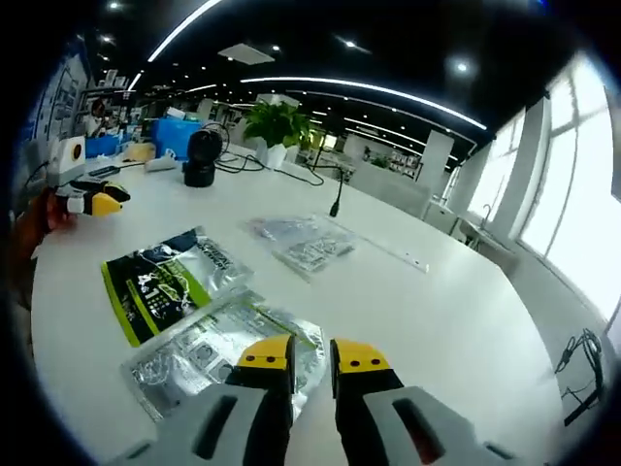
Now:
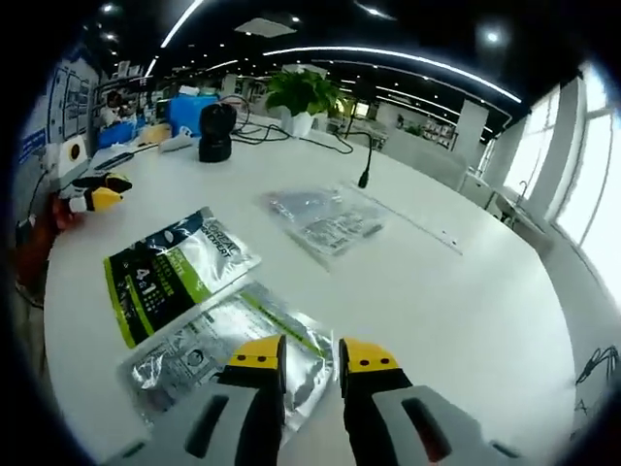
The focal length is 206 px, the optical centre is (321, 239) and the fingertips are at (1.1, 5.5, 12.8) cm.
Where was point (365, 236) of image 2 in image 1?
[339, 256]
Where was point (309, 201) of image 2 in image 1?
[288, 227]
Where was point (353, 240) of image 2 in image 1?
[329, 259]
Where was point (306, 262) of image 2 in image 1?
[291, 276]
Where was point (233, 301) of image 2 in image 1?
[234, 306]
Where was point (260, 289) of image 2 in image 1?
[257, 297]
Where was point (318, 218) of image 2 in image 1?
[298, 241]
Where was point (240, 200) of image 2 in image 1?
[226, 224]
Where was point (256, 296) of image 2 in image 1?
[254, 303]
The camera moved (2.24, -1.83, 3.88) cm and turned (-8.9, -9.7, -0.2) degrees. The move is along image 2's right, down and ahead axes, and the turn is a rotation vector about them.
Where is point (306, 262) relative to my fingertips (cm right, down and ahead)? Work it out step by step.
Match in image 1: (291, 276)
Lens distortion: small
Without the rotation = (291, 276) rotated by (8.9, 9.7, 0.2) degrees = (326, 243)
Disparity in x = 326 - 306 = 20 px
Pixels from centre = 326 - 321 = 5 px
Depth = (focal length · move right - pixels from centre · move ahead) / disparity = (206 · 2.24 - 5 · 3.88) / 20 = (461.44 - 19.4) / 20 = 442.04 / 20 = 22.1 cm
Right of the camera = (x - centre x) · depth / focal length = (306 - 321) · 22.1 / 206 = -1.6 cm
Down from the camera = (y - centre y) · depth / focal length = (262 - 239) · 22.1 / 206 = 2.5 cm
Offset = (right, down, depth) - fingertips = (-1.6, 2.5, 22.1) - (1.1, 5.5, 12.8) = (-2.7, -3.0, 9.3) cm
Would closing now pinch that exact spot? no
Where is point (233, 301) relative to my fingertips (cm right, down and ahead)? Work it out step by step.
Match in image 1: (234, 306)
Lens distortion: small
Without the rotation = (234, 306) rotated by (8.9, 9.7, 0.2) degrees = (275, 269)
Disparity in x = 275 - 233 = 42 px
Pixels from centre = 275 - 321 = -46 px
Depth = (focal length · move right - pixels from centre · move ahead) / disparity = (206 · 2.24 - (-46) · 3.88) / 42 = (461.44 - (-178.48)) / 42 = 639.92 / 42 = 15.2 cm
Right of the camera ≈ -7.2 cm
Down from the camera ≈ 5.1 cm
Offset = (right, down, depth) - fingertips = (-7.2, 5.1, 15.2) - (1.1, 5.5, 12.8) = (-8.3, -0.4, 2.4) cm
Would closing now pinch that exact spot? no
